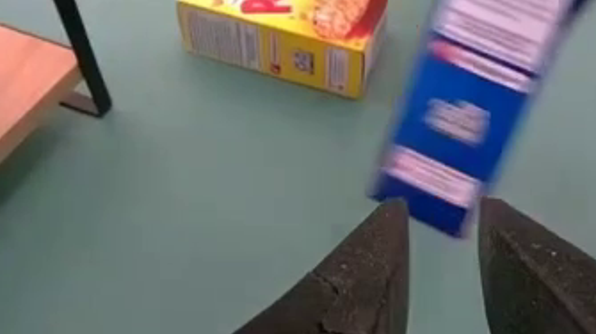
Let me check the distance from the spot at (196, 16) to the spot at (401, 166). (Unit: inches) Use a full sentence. In the real scene, the spot at (196, 16) and the spot at (401, 166) are separated by 7.9 in, point to point.
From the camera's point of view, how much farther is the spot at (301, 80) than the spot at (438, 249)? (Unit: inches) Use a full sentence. The additional distance from the camera to the spot at (301, 80), beyond the spot at (438, 249), is 2.5 in.
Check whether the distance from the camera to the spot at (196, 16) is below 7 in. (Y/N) N
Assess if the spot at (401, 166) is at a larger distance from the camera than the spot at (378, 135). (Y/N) N
